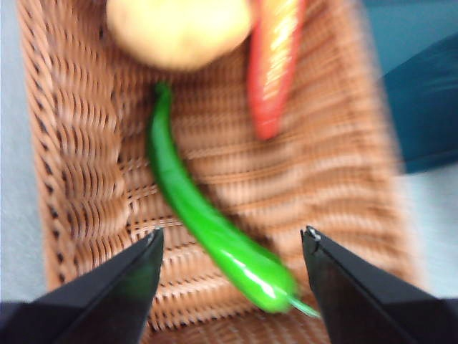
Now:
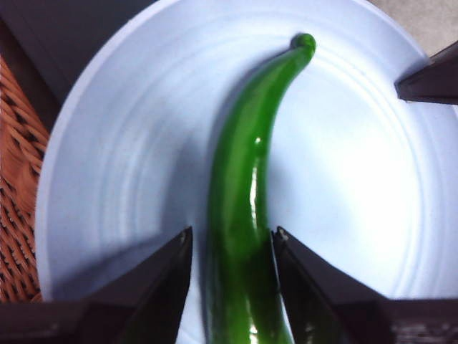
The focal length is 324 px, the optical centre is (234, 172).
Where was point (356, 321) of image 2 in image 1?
on the gripper
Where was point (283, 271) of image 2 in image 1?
on the gripper
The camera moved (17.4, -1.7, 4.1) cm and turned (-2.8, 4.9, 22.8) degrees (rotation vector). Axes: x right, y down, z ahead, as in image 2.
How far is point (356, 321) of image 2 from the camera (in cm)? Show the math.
Same point in image 1: it moves with the camera, so can't triangulate
Depth ~ 6.4 cm
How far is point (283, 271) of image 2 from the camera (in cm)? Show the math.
Same point in image 1: it moves with the camera, so can't triangulate
Depth ~ 11.3 cm
